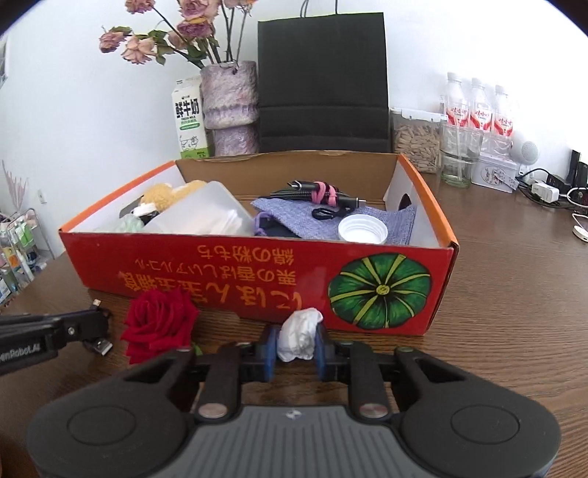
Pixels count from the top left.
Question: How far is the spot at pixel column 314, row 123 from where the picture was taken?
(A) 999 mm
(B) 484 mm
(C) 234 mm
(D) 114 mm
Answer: (B) 484 mm

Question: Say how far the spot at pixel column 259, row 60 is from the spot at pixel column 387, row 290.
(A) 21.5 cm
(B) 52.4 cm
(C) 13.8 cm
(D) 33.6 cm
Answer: (B) 52.4 cm

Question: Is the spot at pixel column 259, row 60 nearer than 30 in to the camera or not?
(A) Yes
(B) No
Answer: (A) Yes

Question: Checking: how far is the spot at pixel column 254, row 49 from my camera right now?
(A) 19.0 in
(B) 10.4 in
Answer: (A) 19.0 in

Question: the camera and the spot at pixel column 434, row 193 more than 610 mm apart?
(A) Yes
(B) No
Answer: (B) No

